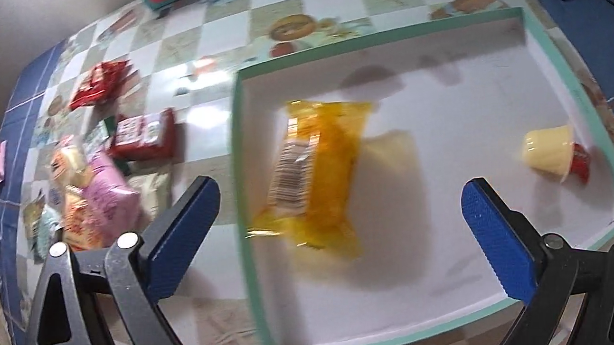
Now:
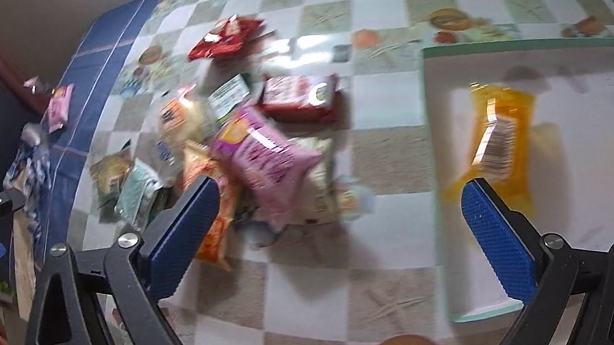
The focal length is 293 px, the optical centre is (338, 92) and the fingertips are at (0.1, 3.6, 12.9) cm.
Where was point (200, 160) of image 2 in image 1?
[76, 202]
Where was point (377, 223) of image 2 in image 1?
[209, 253]
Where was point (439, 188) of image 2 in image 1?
[243, 221]
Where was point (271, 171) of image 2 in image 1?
[104, 211]
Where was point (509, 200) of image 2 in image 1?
[316, 236]
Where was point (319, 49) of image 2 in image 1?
[167, 83]
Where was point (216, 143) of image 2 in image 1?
[82, 186]
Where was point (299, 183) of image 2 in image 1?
[128, 220]
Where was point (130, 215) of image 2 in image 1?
[45, 254]
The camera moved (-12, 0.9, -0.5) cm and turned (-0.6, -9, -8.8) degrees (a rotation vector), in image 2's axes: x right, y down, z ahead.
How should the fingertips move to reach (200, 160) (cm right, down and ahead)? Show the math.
In image 1: (76, 202)
Lens distortion: too large to triangulate
Depth by eye: about 23.3 cm
Right of the camera: about -12.1 cm
Down from the camera: about 5.9 cm
Offset = (right, down, depth) - fingertips = (-12.1, 5.9, 23.3) - (0.1, 3.6, 12.9) = (-12.2, 2.3, 10.4) cm
Between the fingers? no
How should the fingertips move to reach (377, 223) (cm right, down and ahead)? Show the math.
In image 1: (209, 253)
Lens distortion: too large to triangulate
Depth by eye: about 21.0 cm
Right of the camera: about 3.1 cm
Down from the camera: about 10.1 cm
Offset = (right, down, depth) - fingertips = (3.1, 10.1, 21.0) - (0.1, 3.6, 12.9) = (3.0, 6.5, 8.1) cm
Between the fingers? no
